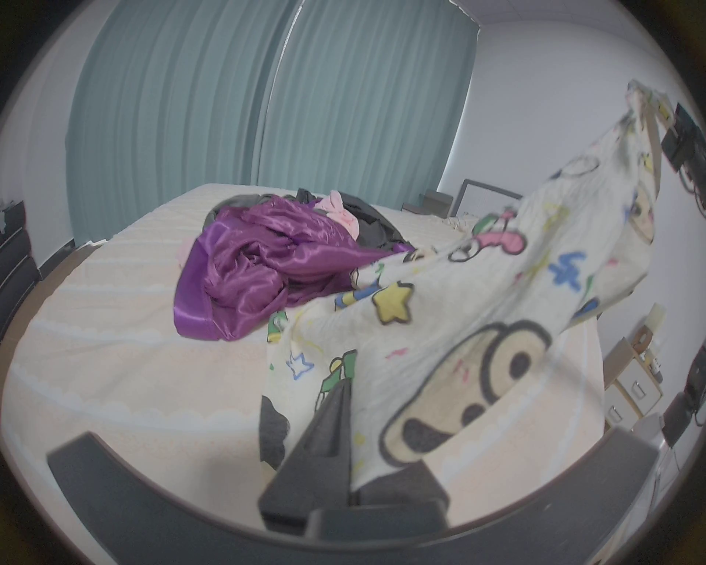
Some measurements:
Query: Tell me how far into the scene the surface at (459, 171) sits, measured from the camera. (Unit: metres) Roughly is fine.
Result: About 1.52 metres.
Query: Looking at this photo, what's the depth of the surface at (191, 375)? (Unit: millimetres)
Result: 104 millimetres from the camera.
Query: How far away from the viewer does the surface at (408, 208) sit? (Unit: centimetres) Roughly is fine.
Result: The camera is 176 centimetres from the surface at (408, 208).
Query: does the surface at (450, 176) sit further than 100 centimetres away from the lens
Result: Yes.
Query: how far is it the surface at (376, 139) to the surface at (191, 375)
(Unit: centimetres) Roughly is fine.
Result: I'd say 170 centimetres.
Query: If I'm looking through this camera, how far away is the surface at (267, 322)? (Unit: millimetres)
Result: It's 162 millimetres away.
